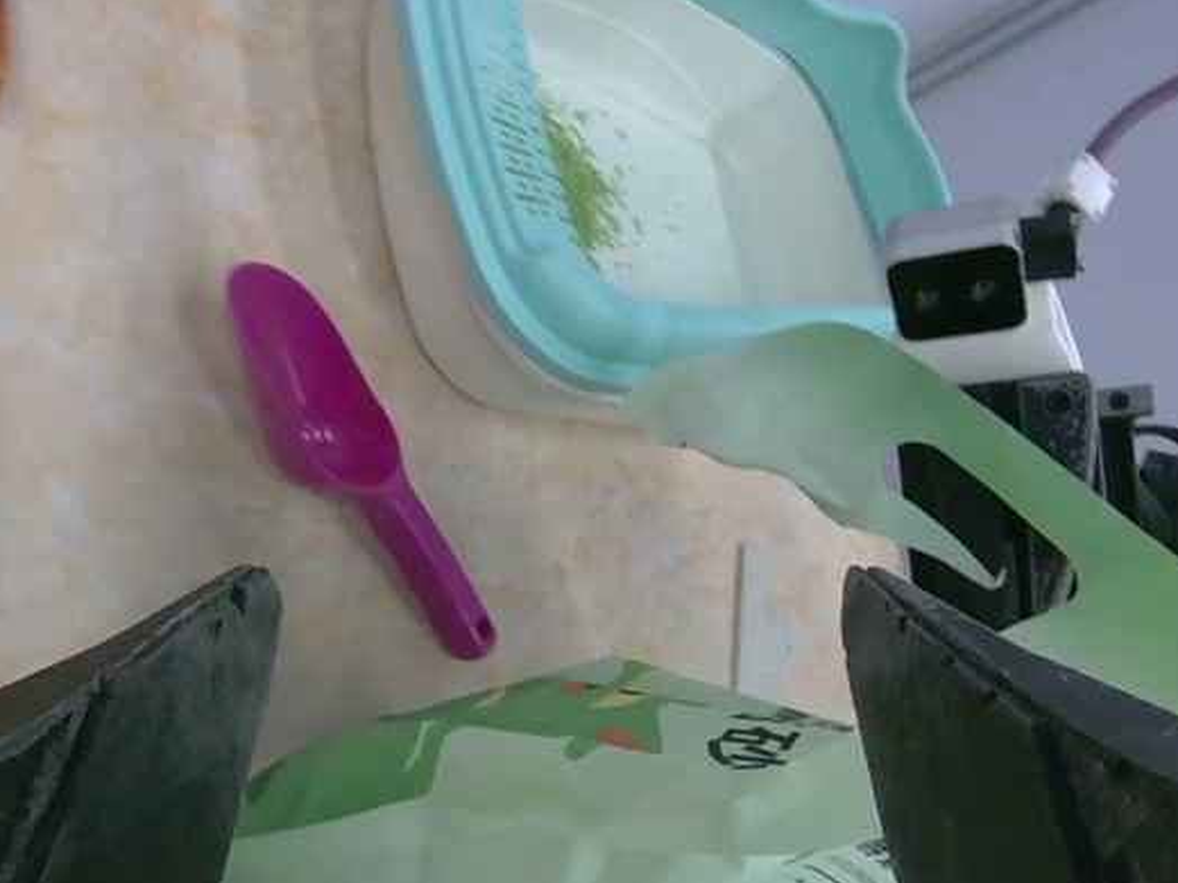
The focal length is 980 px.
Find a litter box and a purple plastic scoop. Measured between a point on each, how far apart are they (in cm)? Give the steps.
Litter box: pixel (719, 114), depth ≈ 84.6 cm
Purple plastic scoop: pixel (325, 419), depth ≈ 48.8 cm
Gap in the image plane ≈ 38.0 cm
Depth gap = 84.6 - 48.8 = 35.8 cm
Distance = √(gap in the image plane² + depth gap²) = √(38.0² + 35.8²) = 52.2 cm
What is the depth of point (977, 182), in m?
0.948
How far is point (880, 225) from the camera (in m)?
0.812
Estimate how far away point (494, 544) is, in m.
0.570
